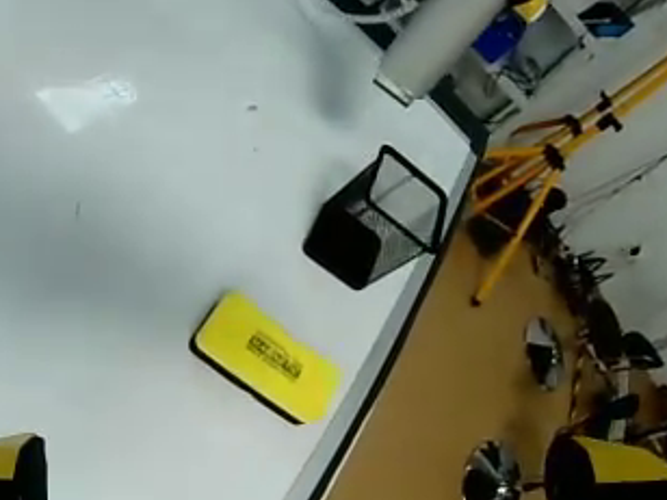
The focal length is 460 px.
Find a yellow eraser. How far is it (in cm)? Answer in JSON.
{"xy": [241, 340], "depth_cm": 31.9}
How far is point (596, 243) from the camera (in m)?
2.446
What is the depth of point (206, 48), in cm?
46.3
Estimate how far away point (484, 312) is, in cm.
184.4
